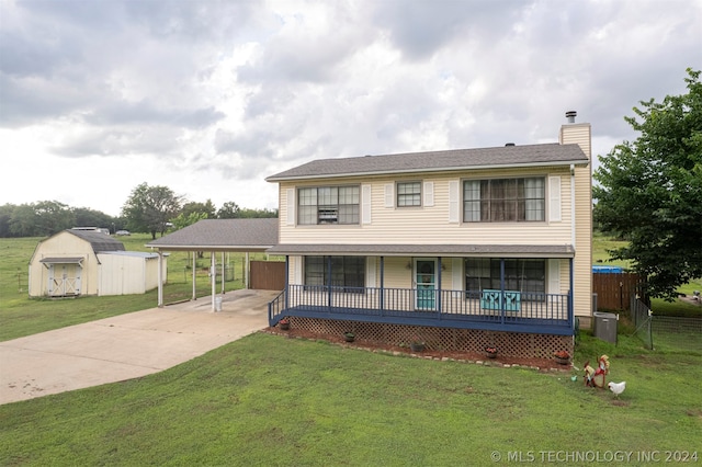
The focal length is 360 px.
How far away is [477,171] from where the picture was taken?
37.9 feet

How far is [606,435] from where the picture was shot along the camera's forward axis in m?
5.70

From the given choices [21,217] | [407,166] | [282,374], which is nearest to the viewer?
[282,374]

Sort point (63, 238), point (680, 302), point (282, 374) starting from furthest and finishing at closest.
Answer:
point (63, 238)
point (680, 302)
point (282, 374)

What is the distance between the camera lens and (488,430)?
19.3 ft

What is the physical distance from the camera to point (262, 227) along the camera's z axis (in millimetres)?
17266

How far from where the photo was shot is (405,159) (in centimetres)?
1377

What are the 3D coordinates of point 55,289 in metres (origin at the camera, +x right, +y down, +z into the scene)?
(-18.04, 3.45, 21.84)

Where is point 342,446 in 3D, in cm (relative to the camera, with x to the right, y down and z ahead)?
(-12, 320, 536)

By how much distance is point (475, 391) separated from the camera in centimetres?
765

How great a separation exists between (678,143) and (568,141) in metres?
4.83

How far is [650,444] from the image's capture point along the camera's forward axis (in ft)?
17.8

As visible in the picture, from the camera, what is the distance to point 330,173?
42.4 feet

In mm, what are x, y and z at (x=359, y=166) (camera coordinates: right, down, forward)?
(315, -2581, 13695)

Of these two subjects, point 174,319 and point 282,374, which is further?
point 174,319

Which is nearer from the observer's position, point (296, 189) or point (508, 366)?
point (508, 366)

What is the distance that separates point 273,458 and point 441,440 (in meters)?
2.54

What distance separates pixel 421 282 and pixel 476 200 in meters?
3.32

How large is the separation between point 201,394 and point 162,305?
38.2 ft

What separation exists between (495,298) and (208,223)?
47.5 ft

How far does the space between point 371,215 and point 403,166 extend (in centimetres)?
206

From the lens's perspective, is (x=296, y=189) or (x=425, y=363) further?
(x=296, y=189)

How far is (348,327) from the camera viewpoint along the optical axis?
1228 centimetres
